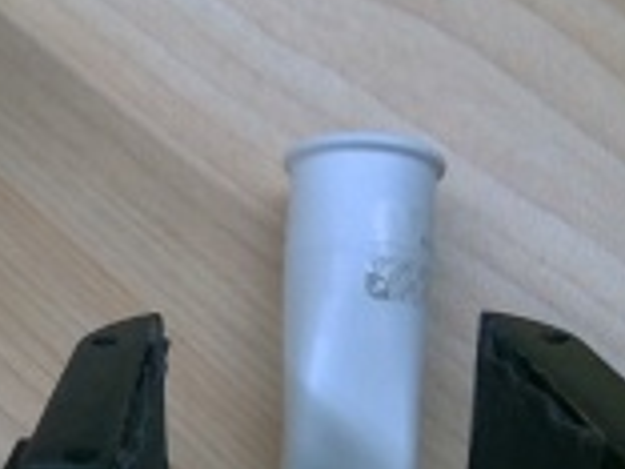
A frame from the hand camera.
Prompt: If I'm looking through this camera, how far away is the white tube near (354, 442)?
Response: About 128 mm from the camera.

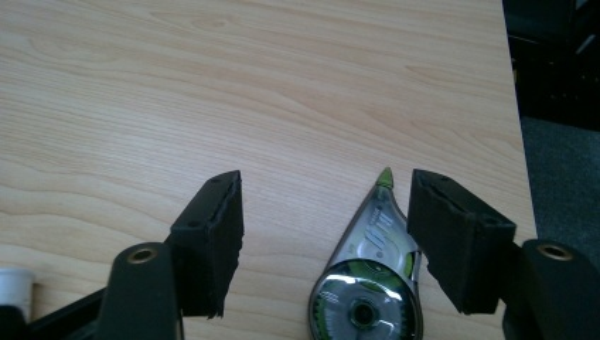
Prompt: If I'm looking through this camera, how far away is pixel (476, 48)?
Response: About 251 mm from the camera.

